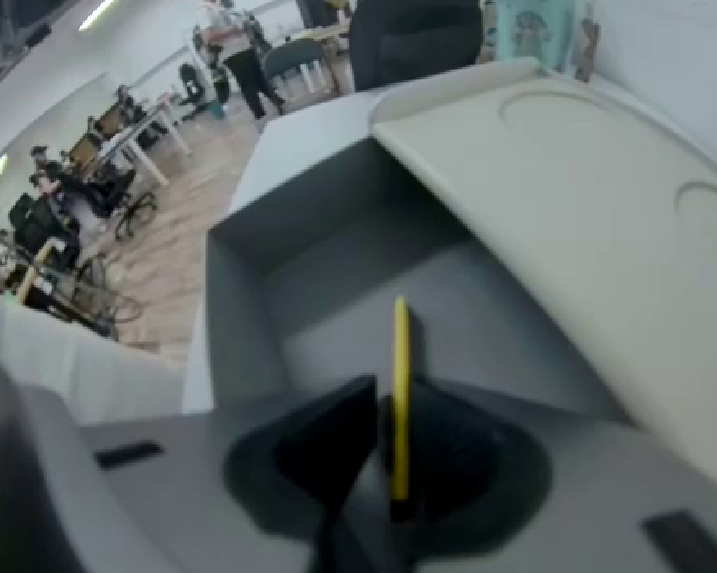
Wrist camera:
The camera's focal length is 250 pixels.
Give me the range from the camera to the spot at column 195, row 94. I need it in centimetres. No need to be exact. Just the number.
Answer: 355
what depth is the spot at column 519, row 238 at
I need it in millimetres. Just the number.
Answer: 67
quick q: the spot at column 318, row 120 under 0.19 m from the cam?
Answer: nope
